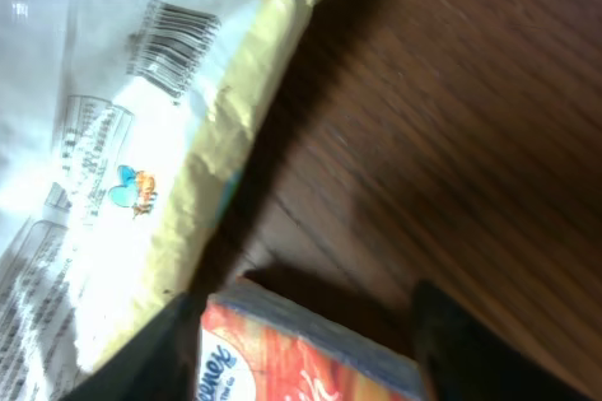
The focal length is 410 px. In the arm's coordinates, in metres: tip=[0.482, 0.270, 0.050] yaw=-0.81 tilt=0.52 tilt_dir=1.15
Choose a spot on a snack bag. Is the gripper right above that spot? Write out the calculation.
Snack bag: at (280, 355)
Going straight down, the gripper lands at: (325, 275)
Error right in the image ≈ -0.012 m
Error up in the image ≈ -0.021 m
Image right, in the arm's axes = (cos(yaw), sin(yaw)) = (cos(-0.81), sin(-0.81)) = (0.689, -0.724)
Image up, in the arm's axes = (-sin(yaw), cos(yaw)) = (0.724, 0.689)
Move = error right × image right + error up × image up = -0.012 × (0.689, -0.724) + (-0.021) × (0.724, 0.689) = (-0.023, -0.006) m
Target = tip + move = (0.482, 0.270) + (-0.023, -0.006) = (0.459, 0.264) m
Distance to move = √((-0.023)² + (-0.006)²) = 0.024 m
Lined up (within 0.02 m)? 0.024 ≥ 0.02, so no
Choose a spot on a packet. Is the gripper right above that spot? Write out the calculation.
Packet: at (88, 56)
Going straight down, the gripper lands at: (325, 275)
Error right in the image ≈ -0.050 m
Error up in the image ≈ 0.062 m
Image right, in the arm's axes = (cos(yaw), sin(yaw)) = (cos(-0.81), sin(-0.81)) = (0.689, -0.724)
Image up, in the arm's axes = (-sin(yaw), cos(yaw)) = (0.724, 0.689)
Move = error right × image right + error up × image up = -0.050 × (0.689, -0.724) + 0.062 × (0.724, 0.689) = (0.010, 0.079) m
Target = tip + move = (0.482, 0.270) + (0.010, 0.079) = (0.492, 0.349) m
Distance to move = √(0.010² + 0.079²) = 0.080 m
Lined up (within 0.02 m)? 0.080 ≥ 0.02, so no
